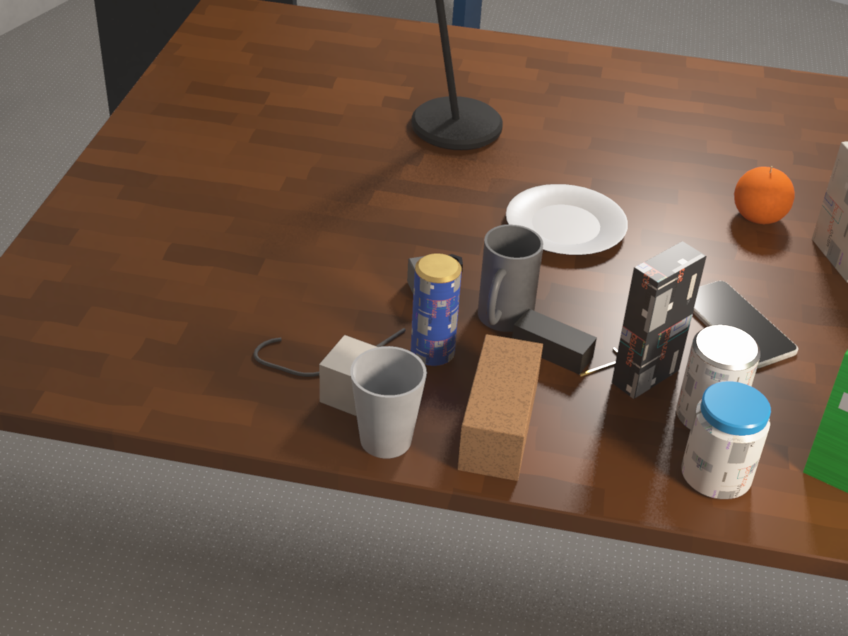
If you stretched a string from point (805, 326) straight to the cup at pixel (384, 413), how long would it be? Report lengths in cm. 59
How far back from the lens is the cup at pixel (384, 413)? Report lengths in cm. 128
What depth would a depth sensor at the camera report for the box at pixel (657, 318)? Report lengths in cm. 136
